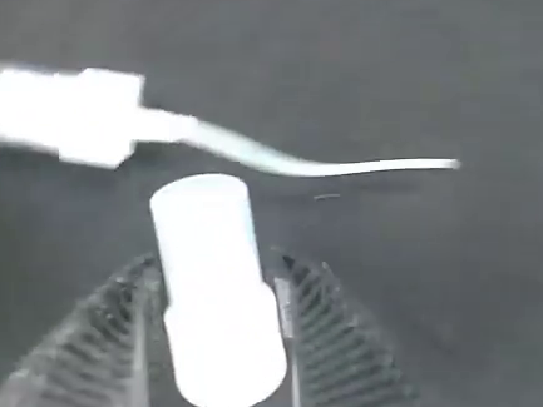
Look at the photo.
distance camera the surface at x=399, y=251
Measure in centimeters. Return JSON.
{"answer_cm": 23.3}
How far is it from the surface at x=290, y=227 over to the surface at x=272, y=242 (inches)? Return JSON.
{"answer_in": 0.4}
